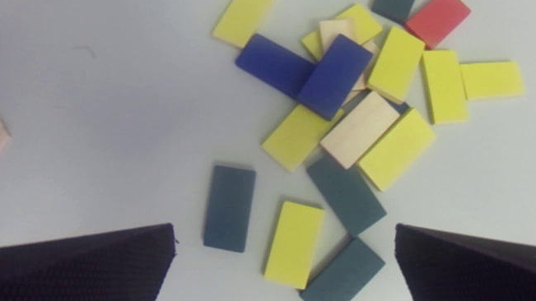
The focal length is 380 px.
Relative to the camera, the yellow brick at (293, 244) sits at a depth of 7.1 inches.
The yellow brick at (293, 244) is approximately 0.8 inches in width.
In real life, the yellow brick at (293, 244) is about 1.6 inches long.
